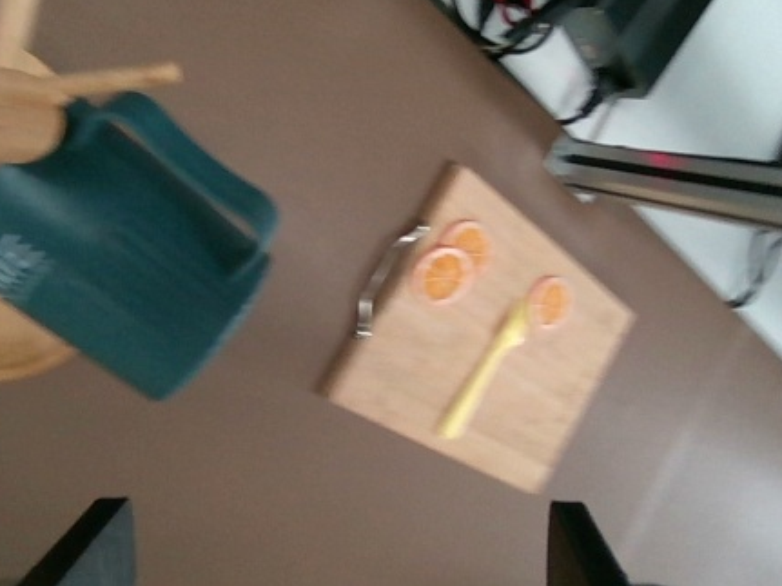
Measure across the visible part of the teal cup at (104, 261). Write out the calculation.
Actual size ≈ 8.6 cm
Endpoints: (53, 330), (193, 143)
Apparent size = √((193 − 53)² + (330 − 143)²) = 234 px
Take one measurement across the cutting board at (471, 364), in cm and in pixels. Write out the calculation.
Actual size ≈ 23.5 cm
Endpoints: (428, 445), (542, 234)
Apparent size = √((542 − 428)² + (445 − 234)²) = 240 px
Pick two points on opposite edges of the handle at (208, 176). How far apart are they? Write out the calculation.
Actual size ≈ 7.0 cm
Endpoints: (102, 105), (277, 223)
Apparent size = √((277 − 102)² + (223 − 105)²) = 211 px
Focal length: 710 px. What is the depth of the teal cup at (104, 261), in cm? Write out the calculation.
Distance = focal length × actual size / apparent size = 710 × 8.6 / 234 = 26.1 cm
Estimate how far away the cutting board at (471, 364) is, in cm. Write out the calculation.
Distance = focal length × actual size / apparent size = 710 × 23.5 / 240 = 69.5 cm
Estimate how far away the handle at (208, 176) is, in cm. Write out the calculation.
Distance = focal length × actual size / apparent size = 710 × 7.0 / 211 = 23.6 cm
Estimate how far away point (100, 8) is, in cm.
44.5
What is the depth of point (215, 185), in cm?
24.2
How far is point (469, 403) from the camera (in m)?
0.69
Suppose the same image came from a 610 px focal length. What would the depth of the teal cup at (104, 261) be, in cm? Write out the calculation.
Distance = focal length × actual size / apparent size = 610 × 8.6 / 234 = 22.4 cm
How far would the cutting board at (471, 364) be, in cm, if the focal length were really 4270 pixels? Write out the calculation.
Distance = focal length × actual size / apparent size = 4270 × 23.5 / 240 = 418.1 cm
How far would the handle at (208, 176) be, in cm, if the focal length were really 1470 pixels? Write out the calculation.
Distance = focal length × actual size / apparent size = 1470 × 7.0 / 211 = 48.8 cm
